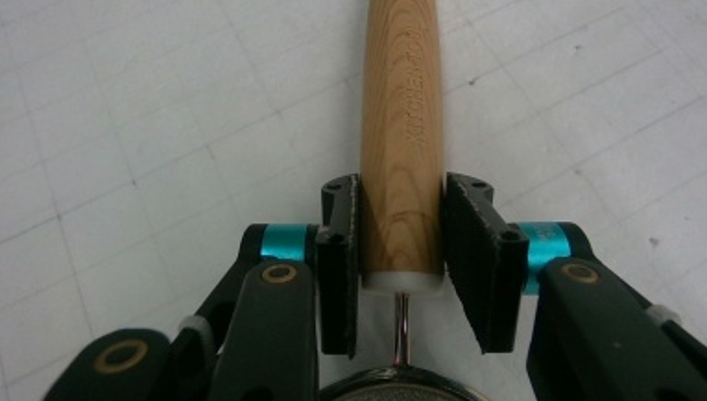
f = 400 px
**Question:** How far do you reckon the round light-wood handle at pixel column 401, row 119 is from the spot at pixel column 133, row 300?
**Answer:** 3.5 inches

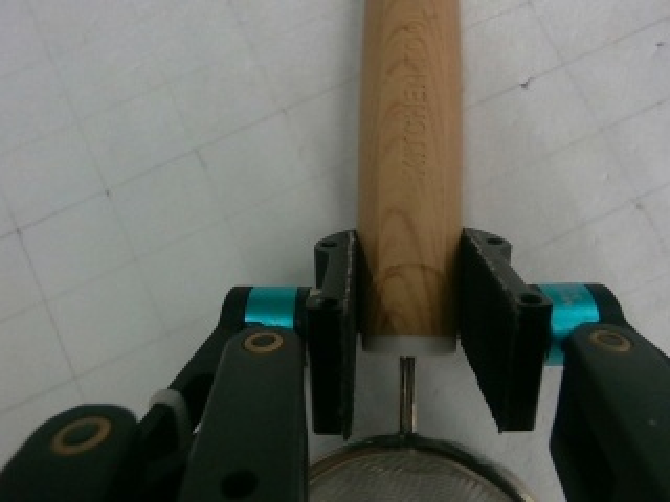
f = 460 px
**Question:** How far do you reckon the spot at pixel column 313, row 206 is from the spot at pixel column 294, row 193?
**Answer:** 0.2 inches

